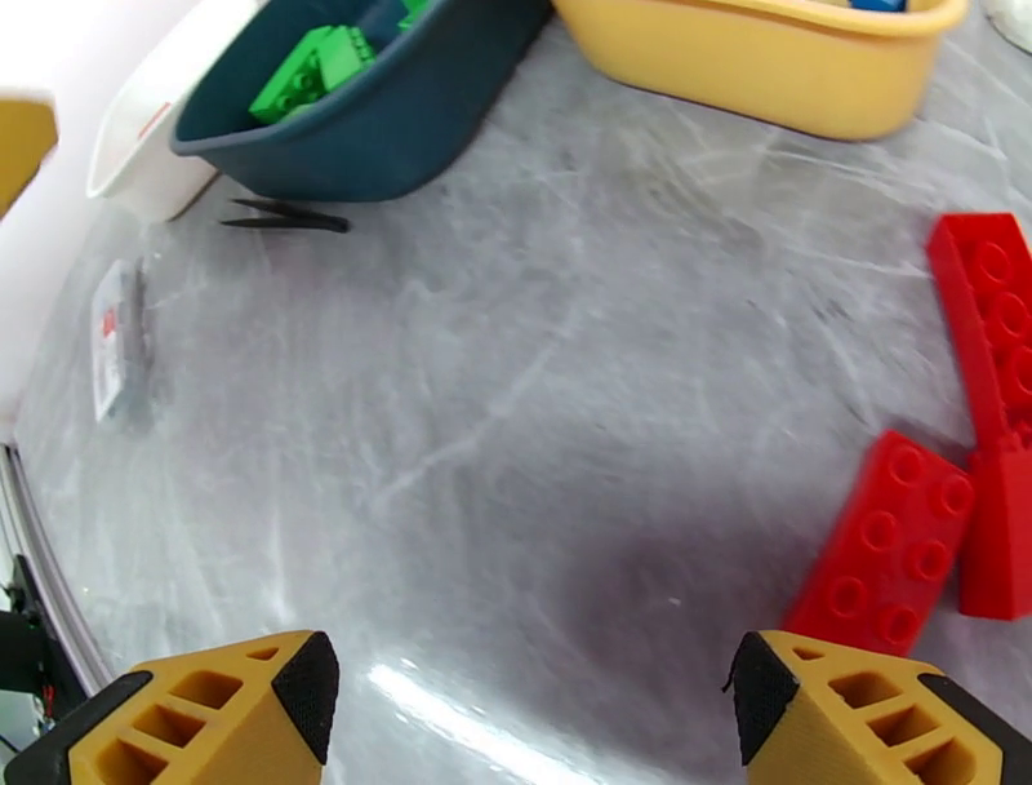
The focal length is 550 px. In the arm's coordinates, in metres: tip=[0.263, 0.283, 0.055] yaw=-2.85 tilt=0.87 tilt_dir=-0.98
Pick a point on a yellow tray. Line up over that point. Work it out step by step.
Yellow tray: pixel (822, 69)
Spot straight below the gripper: (598, 640)
Error right in the picture ≈ 0.087 m
Error up in the picture ≈ 0.142 m
Picture right, in the arm's axes = (cos(yaw), sin(yaw)) = (cos(-2.85), sin(-2.85)) = (-0.958, -0.287)
Picture up, in the arm's axes = (-sin(yaw), cos(yaw)) = (0.287, -0.958)
Move = error right × picture right + error up × picture up = 0.087 × (-0.958, -0.287) + 0.142 × (0.287, -0.958) = (-0.043, -0.161) m
Goal = tip + move = (0.263, 0.283) + (-0.043, -0.161) = (0.220, 0.122) m
Distance to move = √((-0.043)² + (-0.161)²) = 0.167 m
Lined up already (within 0.02 m)? 0.167 ≥ 0.02, so no
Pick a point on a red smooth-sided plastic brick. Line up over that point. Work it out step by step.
Red smooth-sided plastic brick: pixel (872, 590)
Spot straight below the gripper: (598, 640)
Error right in the picture ≈ 0.069 m
Error up in the picture ≈ 0.007 m
Picture right, in the arm's axes = (cos(yaw), sin(yaw)) = (cos(-2.85), sin(-2.85)) = (-0.958, -0.287)
Picture up, in the arm's axes = (-sin(yaw), cos(yaw)) = (0.287, -0.958)
Move = error right × picture right + error up × picture up = 0.069 × (-0.958, -0.287) + 0.007 × (0.287, -0.958) = (-0.064, -0.027) m
Goal = tip + move = (0.263, 0.283) + (-0.064, -0.027) = (0.199, 0.256) m
Distance to move = √((-0.064)² + (-0.027)²) = 0.069 m
Lined up already (within 0.02 m)? 0.069 ≥ 0.02, so no
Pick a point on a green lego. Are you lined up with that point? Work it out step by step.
Green lego: pixel (346, 53)
Spot straight below the gripper: (598, 640)
Error right in the picture ≈ -0.095 m
Error up in the picture ≈ 0.238 m
Picture right, in the arm's axes = (cos(yaw), sin(yaw)) = (cos(-2.85), sin(-2.85)) = (-0.958, -0.287)
Picture up, in the arm's axes = (-sin(yaw), cos(yaw)) = (0.287, -0.958)
Move = error right × picture right + error up × picture up = -0.095 × (-0.958, -0.287) + 0.238 × (0.287, -0.958) = (0.159, -0.201) m
Goal = tip + move = (0.263, 0.283) + (0.159, -0.201) = (0.422, 0.082) m
Distance to move = √(0.159² + (-0.201)²) = 0.256 m
Lined up (within 0.02 m)? 0.256 ≥ 0.02, so no
